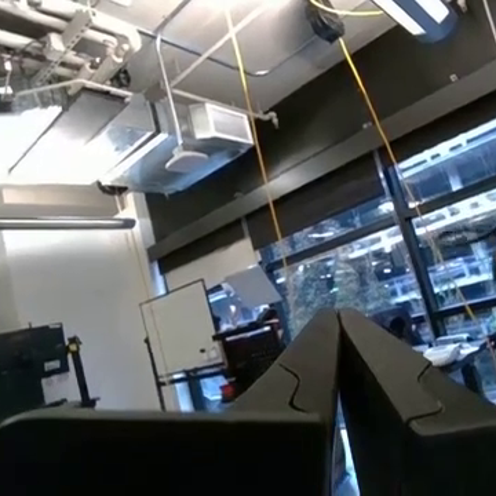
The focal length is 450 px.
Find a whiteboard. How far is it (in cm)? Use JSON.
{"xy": [177, 316], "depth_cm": 442.8}
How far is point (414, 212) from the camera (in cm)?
346.1
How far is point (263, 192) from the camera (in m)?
4.118
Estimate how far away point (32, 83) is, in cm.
270.7
